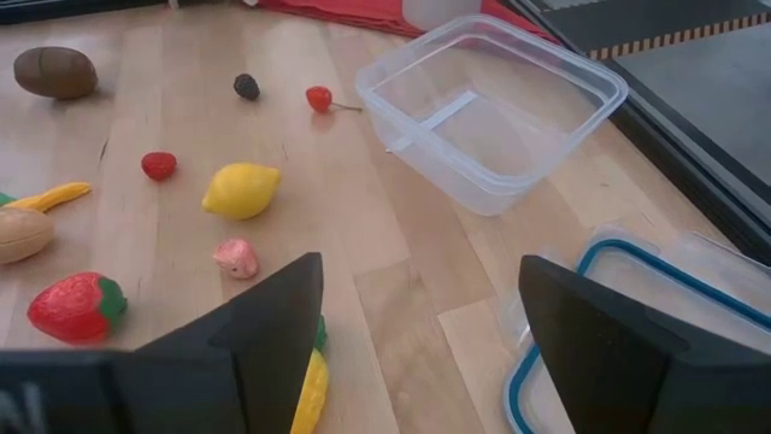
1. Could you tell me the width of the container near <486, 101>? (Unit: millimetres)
165 mm
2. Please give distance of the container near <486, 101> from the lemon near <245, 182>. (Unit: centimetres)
25.5 cm
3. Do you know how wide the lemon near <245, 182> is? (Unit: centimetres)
4.7 cm
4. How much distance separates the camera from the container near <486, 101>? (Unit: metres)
0.406 m
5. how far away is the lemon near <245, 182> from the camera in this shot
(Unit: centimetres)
29.5 cm
